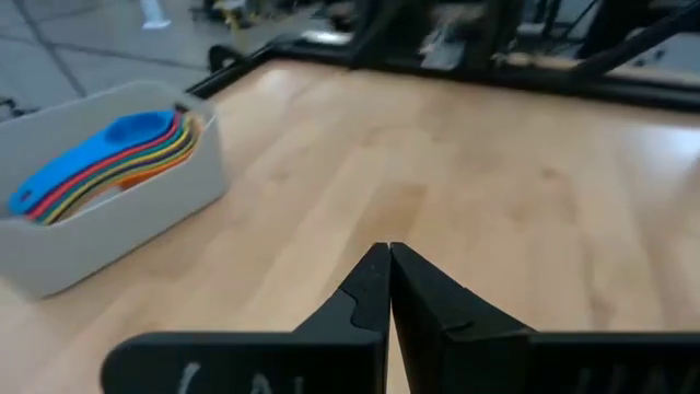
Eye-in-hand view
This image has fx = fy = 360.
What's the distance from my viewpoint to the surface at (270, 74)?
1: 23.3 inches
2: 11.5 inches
1
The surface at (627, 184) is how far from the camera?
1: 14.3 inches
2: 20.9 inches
1
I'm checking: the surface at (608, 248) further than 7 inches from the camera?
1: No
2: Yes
2
